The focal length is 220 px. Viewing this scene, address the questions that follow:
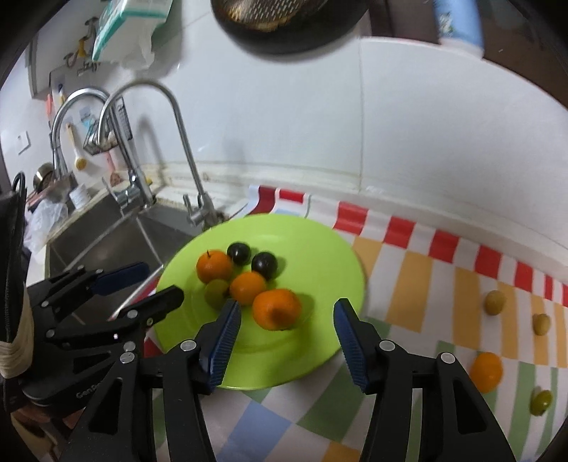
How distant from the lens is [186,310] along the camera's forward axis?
201 mm

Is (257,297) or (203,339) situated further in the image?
(257,297)

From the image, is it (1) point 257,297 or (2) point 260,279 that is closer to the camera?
(1) point 257,297

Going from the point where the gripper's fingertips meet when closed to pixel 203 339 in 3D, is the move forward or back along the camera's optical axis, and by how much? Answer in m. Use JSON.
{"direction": "back", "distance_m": 0.049}

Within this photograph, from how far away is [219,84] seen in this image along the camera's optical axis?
10.74 inches

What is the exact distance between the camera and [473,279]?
0.190 m

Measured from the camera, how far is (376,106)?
20.0 centimetres

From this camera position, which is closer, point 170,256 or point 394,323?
point 394,323

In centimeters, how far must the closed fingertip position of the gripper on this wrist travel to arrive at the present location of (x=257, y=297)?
5.3

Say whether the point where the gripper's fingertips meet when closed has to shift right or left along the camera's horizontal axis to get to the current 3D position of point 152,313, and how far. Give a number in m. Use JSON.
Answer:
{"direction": "left", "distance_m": 0.085}

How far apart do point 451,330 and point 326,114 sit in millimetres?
283

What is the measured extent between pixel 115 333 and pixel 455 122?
34.0 cm

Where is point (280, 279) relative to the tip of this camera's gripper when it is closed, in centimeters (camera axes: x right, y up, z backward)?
(-0.8, 0.0, -9.7)

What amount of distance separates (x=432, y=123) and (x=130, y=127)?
0.745 meters

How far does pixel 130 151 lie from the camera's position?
38.4 cm

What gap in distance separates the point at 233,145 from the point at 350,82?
227 mm

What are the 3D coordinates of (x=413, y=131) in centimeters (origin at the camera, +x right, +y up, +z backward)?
(14.4, 12.9, -19.6)

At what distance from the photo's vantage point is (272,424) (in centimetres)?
12.2

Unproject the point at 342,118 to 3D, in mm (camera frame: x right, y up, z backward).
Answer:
(68, 156, -232)

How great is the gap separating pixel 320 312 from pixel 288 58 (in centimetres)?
29.9

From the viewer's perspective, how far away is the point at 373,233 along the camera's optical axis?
270 millimetres

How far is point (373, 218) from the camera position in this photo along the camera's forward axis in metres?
0.271

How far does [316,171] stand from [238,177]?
147 mm

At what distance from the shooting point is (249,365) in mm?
151

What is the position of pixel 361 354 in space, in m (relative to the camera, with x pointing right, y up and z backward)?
(0.029, -0.042, -0.073)

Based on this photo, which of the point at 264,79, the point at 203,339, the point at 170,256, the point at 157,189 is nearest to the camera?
the point at 203,339

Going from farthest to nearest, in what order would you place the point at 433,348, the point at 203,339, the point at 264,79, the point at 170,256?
the point at 170,256, the point at 264,79, the point at 433,348, the point at 203,339
